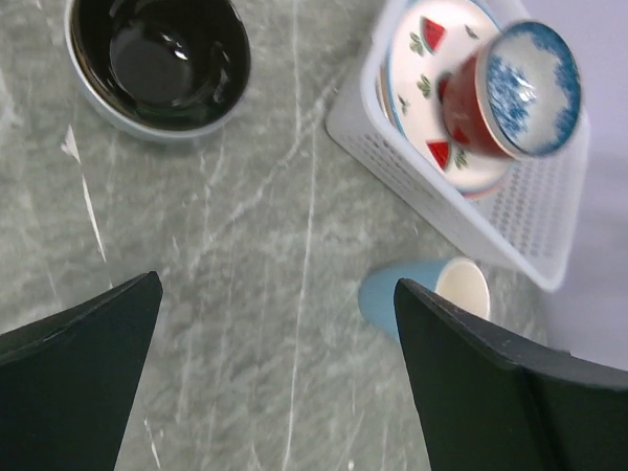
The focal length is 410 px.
Input: Would the light blue mug appear on the right or left if this photo were shown mirrored?
Output: Left.
Input: Which side edge of the frame is the blue-patterned bowl at pixel 531,108 closest to: left or right?
Output: Right.
Input: If this photo were placed immediately to the right of another photo, would the light blue mug be closer to the join than to this photo's outer edge?
Output: No.
